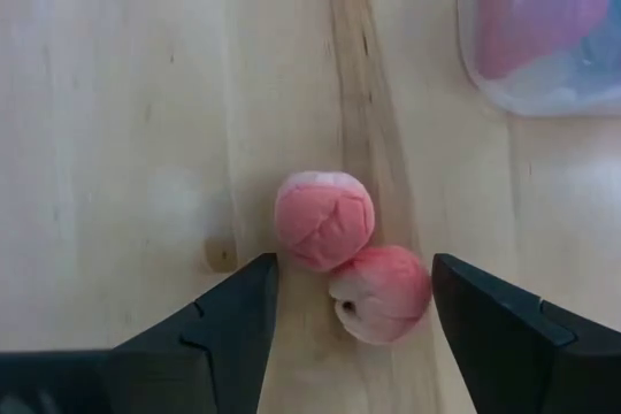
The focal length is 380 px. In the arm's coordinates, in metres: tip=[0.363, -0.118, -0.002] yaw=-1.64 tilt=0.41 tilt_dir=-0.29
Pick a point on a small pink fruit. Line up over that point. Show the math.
Small pink fruit: at (381, 283)
Spot straight below the gripper: (367, 270)
Error right in the picture ≈ 0.001 m
Error up in the picture ≈ -0.002 m
Picture right, in the arm's axes = (cos(yaw), sin(yaw)) = (cos(-1.64), sin(-1.64)) = (-0.069, -0.998)
Picture up, in the arm's axes = (-sin(yaw), cos(yaw)) = (0.998, -0.069)
Move = error right * picture right + error up * picture up = 0.001 * (-0.069, -0.998) + (-0.002) * (0.998, -0.069) = (-0.002, -0.001) m
New position = tip + move = (0.363, -0.118) + (-0.002, -0.001) = (0.361, -0.119) m
Length of the move = sqrt((-0.002)^2 + (-0.001)^2) = 0.002 m
Lined up already (within 0.02 m)? 0.002 < 0.02, so yes
